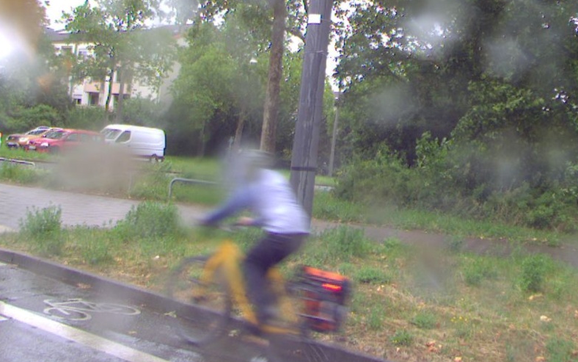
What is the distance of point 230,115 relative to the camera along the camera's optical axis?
253 feet

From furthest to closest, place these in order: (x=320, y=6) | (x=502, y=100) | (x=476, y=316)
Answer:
1. (x=502, y=100)
2. (x=320, y=6)
3. (x=476, y=316)

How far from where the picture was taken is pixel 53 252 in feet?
28.3

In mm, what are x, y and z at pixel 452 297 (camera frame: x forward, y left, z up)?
(7318, -1675, -1138)

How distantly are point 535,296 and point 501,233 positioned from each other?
6.78 m

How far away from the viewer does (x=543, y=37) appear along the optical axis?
649 inches

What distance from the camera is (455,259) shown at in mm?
9029

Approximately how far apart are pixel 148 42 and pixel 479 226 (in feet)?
130

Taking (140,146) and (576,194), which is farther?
(140,146)

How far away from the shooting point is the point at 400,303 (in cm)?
708

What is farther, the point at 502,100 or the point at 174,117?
the point at 174,117

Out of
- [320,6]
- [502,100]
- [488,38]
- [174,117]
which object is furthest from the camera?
[174,117]

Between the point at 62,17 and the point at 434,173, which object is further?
the point at 62,17

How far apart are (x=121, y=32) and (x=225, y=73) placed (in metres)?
10.6

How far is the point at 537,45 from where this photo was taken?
1636 cm

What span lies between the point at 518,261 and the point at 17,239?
6.51 metres

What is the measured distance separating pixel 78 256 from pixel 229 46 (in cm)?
5983

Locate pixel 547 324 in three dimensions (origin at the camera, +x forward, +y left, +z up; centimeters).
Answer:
(655, -239, -127)

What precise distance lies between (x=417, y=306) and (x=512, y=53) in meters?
11.1

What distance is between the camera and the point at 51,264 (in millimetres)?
8274

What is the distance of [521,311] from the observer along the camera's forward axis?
7.00 m

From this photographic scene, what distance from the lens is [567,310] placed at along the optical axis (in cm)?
704

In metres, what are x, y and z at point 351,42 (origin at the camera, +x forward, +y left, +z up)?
(30.24, -2.67, 5.59)
